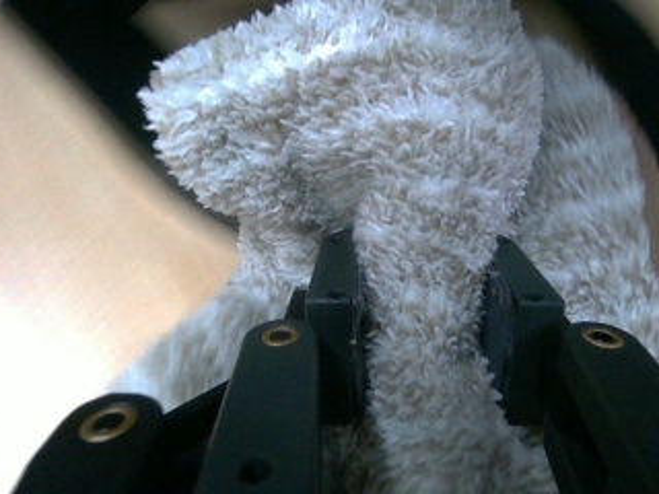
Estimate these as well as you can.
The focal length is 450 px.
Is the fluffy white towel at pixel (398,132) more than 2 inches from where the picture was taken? yes
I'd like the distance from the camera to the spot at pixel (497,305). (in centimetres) ~8.0 centimetres
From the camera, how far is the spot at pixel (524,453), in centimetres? ~7.6 centimetres
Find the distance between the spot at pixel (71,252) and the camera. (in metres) ~0.132 metres
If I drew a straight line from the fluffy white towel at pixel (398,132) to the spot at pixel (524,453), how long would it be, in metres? ~0.064 metres
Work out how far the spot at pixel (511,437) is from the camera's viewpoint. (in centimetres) ~7.7 centimetres
